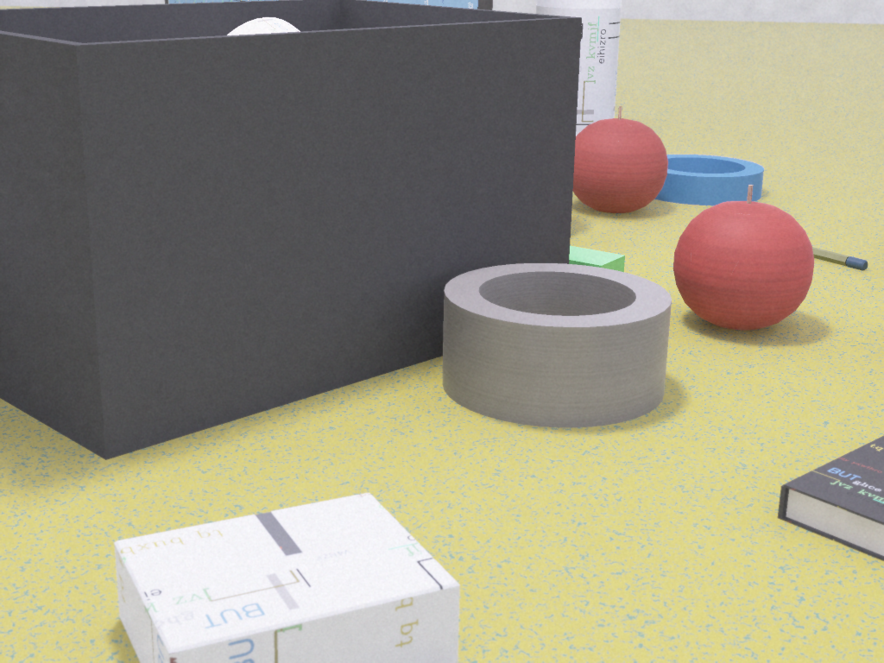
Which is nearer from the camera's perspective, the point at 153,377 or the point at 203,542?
the point at 203,542

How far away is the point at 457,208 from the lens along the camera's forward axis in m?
0.631

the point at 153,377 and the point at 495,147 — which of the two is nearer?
the point at 153,377

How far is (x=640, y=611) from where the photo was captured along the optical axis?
40.9cm

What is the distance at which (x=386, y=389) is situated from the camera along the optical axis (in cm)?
60.0

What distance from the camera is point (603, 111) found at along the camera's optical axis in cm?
110.8

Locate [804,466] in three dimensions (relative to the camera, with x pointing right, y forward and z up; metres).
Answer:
(0.154, 0.523, -0.057)

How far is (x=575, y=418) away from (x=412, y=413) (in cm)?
7.6

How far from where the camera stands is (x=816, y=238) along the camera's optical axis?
3.006 feet

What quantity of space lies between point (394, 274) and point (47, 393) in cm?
17.4

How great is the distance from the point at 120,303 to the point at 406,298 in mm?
163

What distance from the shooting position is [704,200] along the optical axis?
1019 millimetres

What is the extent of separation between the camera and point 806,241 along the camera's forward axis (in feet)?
2.225

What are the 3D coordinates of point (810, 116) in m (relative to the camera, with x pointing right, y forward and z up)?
(0.460, 1.537, 0.269)

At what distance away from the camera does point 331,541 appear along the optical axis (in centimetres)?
39.2

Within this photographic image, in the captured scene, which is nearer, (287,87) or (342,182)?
(287,87)

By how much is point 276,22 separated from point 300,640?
424 millimetres
